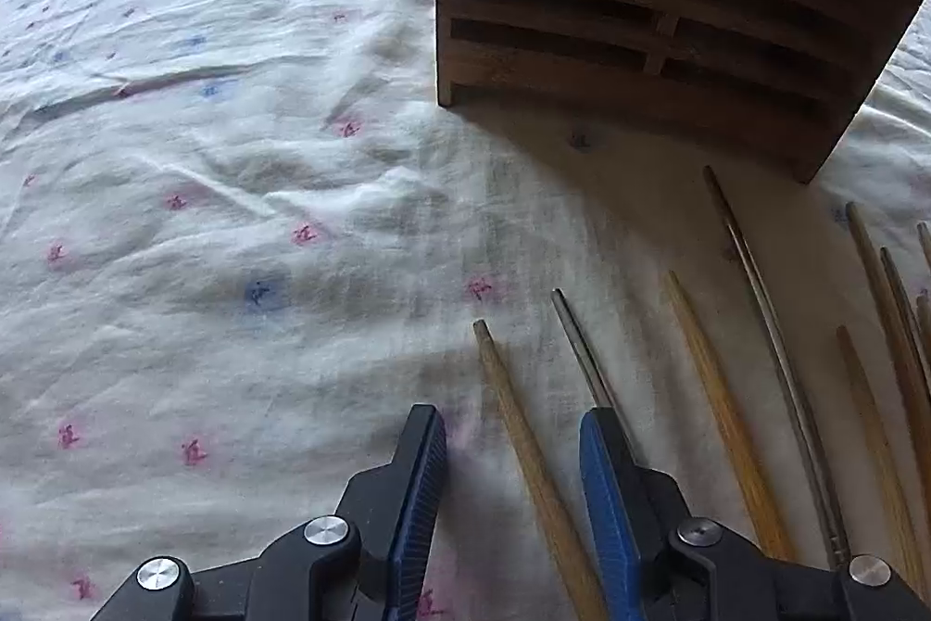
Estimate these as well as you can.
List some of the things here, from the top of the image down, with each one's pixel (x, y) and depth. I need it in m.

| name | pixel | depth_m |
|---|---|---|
| metal chopstick | [602, 396] | 0.134 |
| wooden chopstick | [763, 511] | 0.119 |
| metal chopstick | [833, 528] | 0.118 |
| wooden chopstick | [910, 562] | 0.113 |

